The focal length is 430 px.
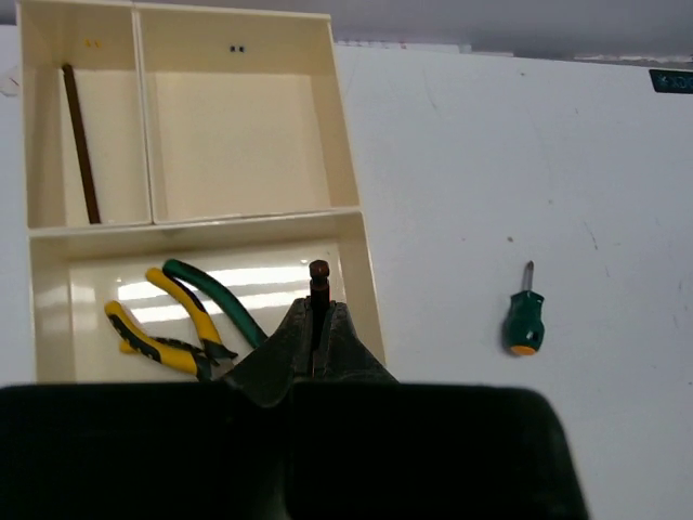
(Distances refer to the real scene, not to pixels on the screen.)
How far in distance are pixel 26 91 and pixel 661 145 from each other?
0.669m

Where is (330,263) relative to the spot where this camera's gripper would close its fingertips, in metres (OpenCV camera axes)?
(-0.001, -0.017, 0.231)

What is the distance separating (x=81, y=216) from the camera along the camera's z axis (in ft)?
1.095

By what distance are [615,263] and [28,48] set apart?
0.579m

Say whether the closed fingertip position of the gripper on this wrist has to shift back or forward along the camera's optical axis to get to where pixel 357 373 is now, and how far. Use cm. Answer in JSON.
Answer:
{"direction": "back", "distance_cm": 6.6}

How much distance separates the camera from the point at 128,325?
30.8cm

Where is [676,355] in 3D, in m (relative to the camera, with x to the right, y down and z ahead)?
(0.379, 0.103, 0.472)

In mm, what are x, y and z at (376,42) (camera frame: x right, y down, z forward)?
(41, -239, 456)

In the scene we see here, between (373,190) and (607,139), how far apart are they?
32.0 centimetres

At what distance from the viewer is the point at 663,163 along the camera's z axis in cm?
52.8

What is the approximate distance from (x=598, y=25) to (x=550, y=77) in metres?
0.080

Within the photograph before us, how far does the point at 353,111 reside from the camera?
423 millimetres

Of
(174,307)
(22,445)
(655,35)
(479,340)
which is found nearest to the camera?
(22,445)

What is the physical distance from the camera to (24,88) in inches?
10.95

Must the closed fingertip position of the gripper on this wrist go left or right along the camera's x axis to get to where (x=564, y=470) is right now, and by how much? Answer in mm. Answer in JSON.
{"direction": "right", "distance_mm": 21}

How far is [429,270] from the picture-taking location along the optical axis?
16.16 inches

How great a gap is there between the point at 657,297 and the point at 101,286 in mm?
572

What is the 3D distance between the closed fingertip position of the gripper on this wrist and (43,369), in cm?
21.6

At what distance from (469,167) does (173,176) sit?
292 millimetres

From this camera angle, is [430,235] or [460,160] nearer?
[430,235]

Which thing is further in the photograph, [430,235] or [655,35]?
[655,35]

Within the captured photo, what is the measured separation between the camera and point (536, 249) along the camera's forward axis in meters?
0.449

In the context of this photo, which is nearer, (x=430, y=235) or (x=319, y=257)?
(x=319, y=257)

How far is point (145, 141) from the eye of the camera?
292mm

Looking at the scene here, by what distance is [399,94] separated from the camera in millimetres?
441

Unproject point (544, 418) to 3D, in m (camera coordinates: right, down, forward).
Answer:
(0.016, 0.012, 0.032)

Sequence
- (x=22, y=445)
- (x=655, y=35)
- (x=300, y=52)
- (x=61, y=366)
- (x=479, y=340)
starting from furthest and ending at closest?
(x=655, y=35) → (x=479, y=340) → (x=300, y=52) → (x=61, y=366) → (x=22, y=445)
